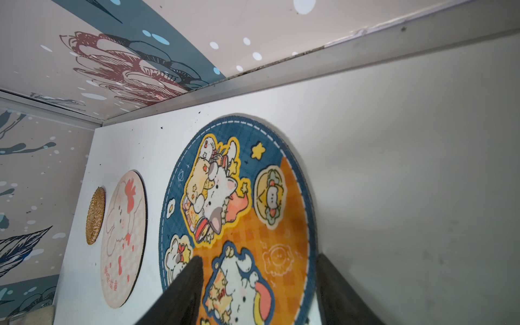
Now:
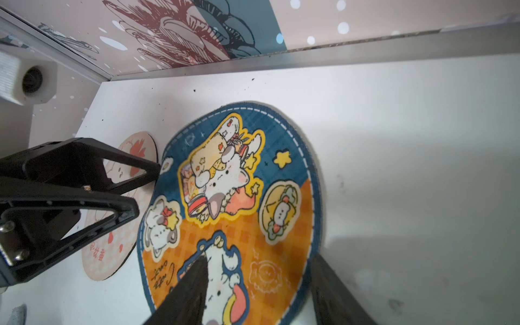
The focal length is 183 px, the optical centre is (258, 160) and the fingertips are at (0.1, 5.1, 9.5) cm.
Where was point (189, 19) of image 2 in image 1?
[144, 69]
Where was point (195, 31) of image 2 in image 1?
[152, 77]
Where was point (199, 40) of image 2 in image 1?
[158, 82]
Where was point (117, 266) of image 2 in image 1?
[128, 294]
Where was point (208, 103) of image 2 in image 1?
[184, 137]
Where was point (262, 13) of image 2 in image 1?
[194, 56]
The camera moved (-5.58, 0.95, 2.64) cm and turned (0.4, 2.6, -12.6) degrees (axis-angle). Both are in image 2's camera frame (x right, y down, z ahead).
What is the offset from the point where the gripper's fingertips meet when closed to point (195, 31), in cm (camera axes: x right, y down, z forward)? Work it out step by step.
Same point in image 1: (152, 77)
Lens distortion: small
Without the rotation = (152, 77) rotated by (-0.4, -2.6, 12.6) degrees = (162, 54)
Shift in x = 162 - 195 = -33 px
Pixels from centre = 162 - 258 = -96 px
Depth = (focal length × move right - pixels from centre × move ahead) / shift = (183 × (-5.58) - (-96) × 2.64) / (-33) = (-1021.14 - (-253.44)) / (-33) = -767.7 / (-33) = 23.3 cm
Right of the camera ≈ -8.0 cm
Down from the camera ≈ -15.4 cm
From the fingertips = (right, down, depth) - fingertips = (-8.0, -15.4, 23.3) - (0.1, 5.1, 9.5) = (-8.1, -20.5, 13.8) cm
Between the fingers? no
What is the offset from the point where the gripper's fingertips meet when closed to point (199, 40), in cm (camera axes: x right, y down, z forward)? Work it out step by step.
Same point in image 1: (158, 82)
Lens distortion: small
Without the rotation = (158, 82) rotated by (-0.4, -2.6, 12.6) degrees = (167, 60)
Shift in x = 167 - 199 = -32 px
Pixels from centre = 167 - 258 = -91 px
Depth = (focal length × move right - pixels from centre × move ahead) / shift = (183 × (-5.58) - (-91) × 2.64) / (-32) = (-1021.14 - (-240.24)) / (-32) = -780.9 / (-32) = 24.4 cm
Right of the camera ≈ -7.9 cm
Down from the camera ≈ -15.0 cm
From the fingertips = (right, down, depth) - fingertips = (-7.9, -15.0, 24.4) - (0.1, 5.1, 9.5) = (-8.0, -20.1, 14.9) cm
Between the fingers? no
